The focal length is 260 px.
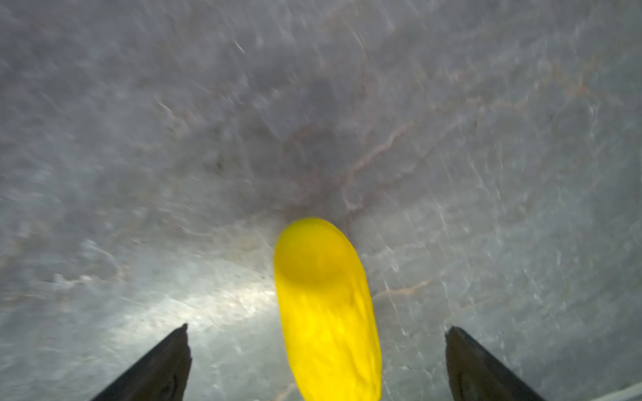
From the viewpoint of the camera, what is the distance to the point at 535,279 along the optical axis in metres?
0.207

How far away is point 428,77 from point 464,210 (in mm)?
89

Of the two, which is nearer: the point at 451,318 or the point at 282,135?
the point at 282,135

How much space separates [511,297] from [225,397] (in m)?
0.219

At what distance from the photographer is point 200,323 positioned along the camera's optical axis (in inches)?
6.54

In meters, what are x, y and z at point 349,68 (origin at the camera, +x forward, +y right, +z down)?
(0.159, 0.018, -0.076)

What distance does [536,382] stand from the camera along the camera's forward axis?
0.731ft

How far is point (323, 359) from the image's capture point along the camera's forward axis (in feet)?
0.424

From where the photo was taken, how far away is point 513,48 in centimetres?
17.6

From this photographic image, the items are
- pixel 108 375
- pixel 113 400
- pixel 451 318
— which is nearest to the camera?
pixel 113 400

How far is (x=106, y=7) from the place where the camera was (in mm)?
133

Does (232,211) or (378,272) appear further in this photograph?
(378,272)

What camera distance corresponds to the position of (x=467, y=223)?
18.9 centimetres

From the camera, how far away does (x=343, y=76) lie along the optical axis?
0.522 ft

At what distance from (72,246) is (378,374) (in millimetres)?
183

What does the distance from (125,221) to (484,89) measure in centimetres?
23.9

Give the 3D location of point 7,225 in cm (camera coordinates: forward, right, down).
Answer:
(14.0, -17.1, 1.3)

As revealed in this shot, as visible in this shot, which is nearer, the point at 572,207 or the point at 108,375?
the point at 108,375

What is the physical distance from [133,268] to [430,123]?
204 mm

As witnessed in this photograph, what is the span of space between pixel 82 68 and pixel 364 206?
17.4cm

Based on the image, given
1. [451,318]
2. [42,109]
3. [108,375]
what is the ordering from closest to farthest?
[42,109]
[108,375]
[451,318]

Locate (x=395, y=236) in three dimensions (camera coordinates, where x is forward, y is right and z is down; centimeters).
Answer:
(18.1, 5.1, 2.3)

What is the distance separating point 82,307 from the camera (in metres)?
0.153
